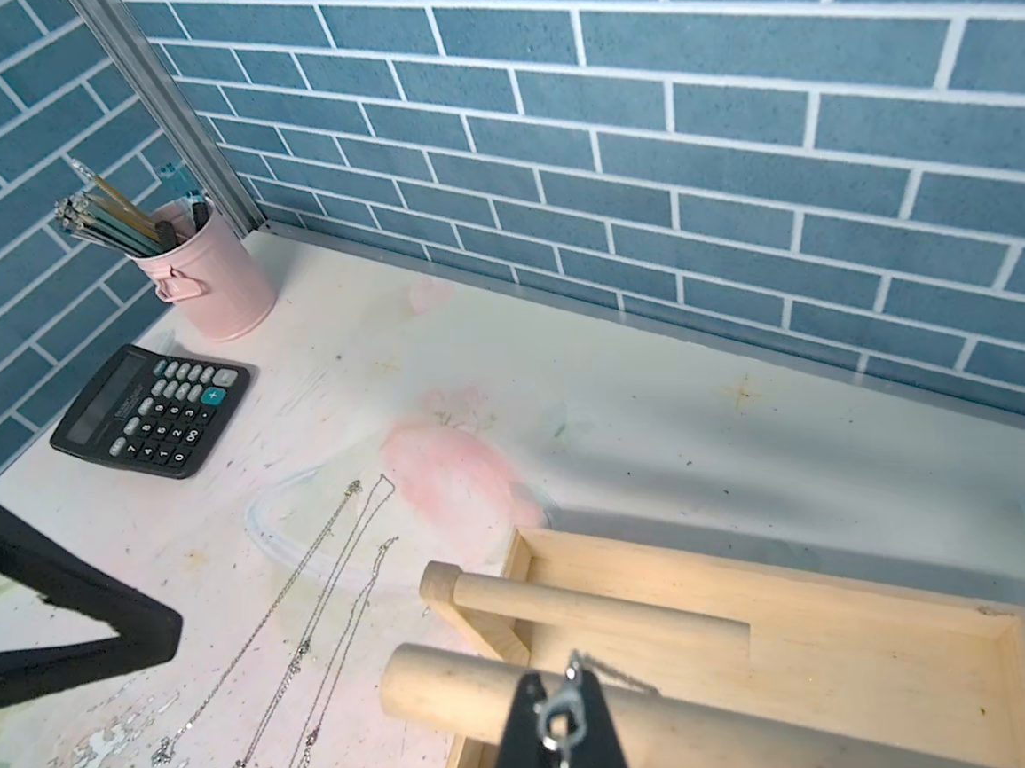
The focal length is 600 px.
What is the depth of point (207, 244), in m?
0.585
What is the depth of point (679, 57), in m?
0.380
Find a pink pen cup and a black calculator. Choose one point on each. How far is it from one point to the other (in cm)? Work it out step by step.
Pink pen cup: at (207, 275), depth ≈ 59.8 cm
Black calculator: at (153, 408), depth ≈ 58.2 cm
Gap across the image ≈ 13.0 cm
Depth gap = 59.8 − 58.2 = 1.6 cm
Distance = √(gap across the image² + depth gap²) = √(13.0² + 1.6²) = 13.1 cm
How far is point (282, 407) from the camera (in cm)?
58.2
